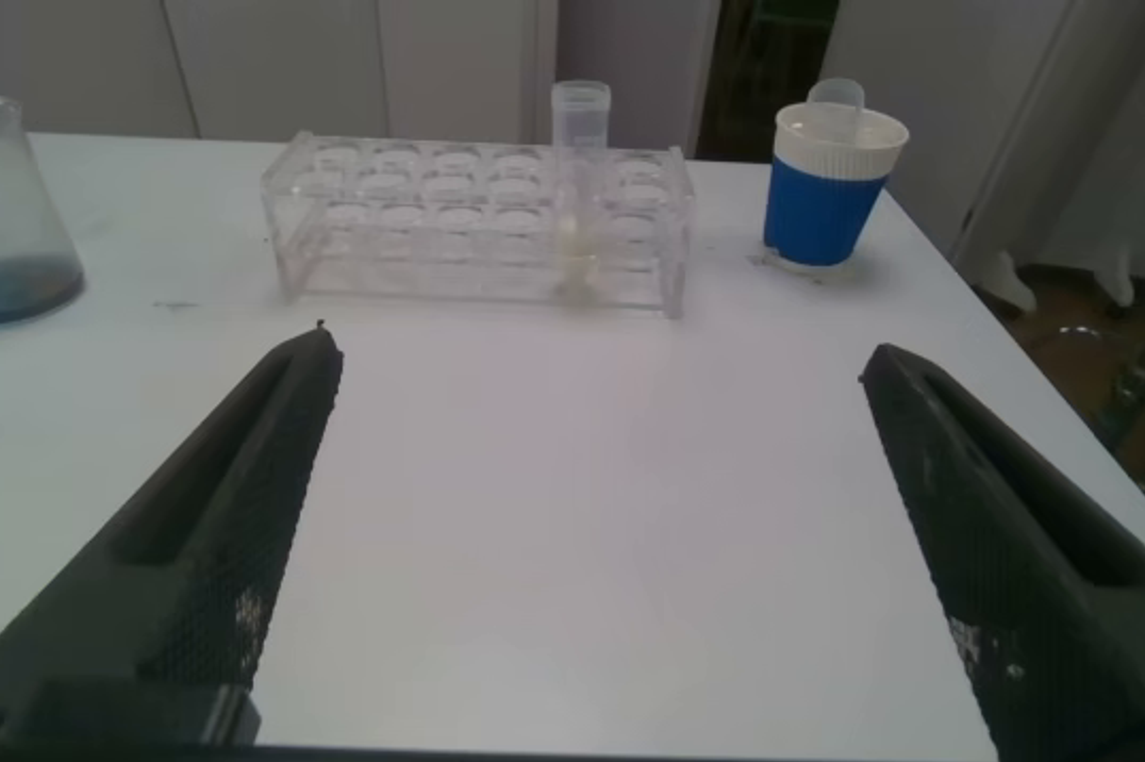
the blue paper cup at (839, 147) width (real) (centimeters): 6
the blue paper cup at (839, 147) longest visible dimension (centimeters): 10
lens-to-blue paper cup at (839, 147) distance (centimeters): 40
